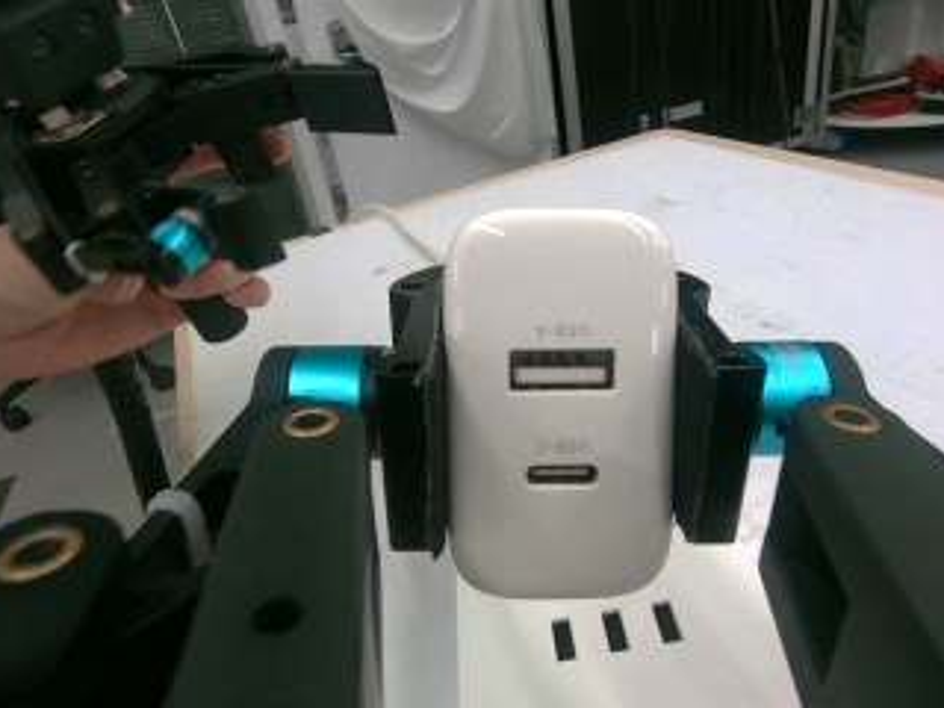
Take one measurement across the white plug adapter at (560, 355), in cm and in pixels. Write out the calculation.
Actual size ≈ 5.7 cm
Edges: (560, 210), (560, 597)
Size in pixels = 597 - 210 = 387 px
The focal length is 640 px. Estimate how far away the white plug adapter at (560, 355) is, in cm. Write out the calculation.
Distance from the camera = focal length · actual size / size in pixels = 640 · 5.7 / 387 = 9.4 cm
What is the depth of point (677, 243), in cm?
44.8
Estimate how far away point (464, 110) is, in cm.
171.9
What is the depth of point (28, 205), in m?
0.19
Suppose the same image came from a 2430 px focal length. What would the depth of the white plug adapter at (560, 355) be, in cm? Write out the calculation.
Distance from the camera = focal length · actual size / size in pixels = 2430 · 5.7 / 387 = 35.8 cm
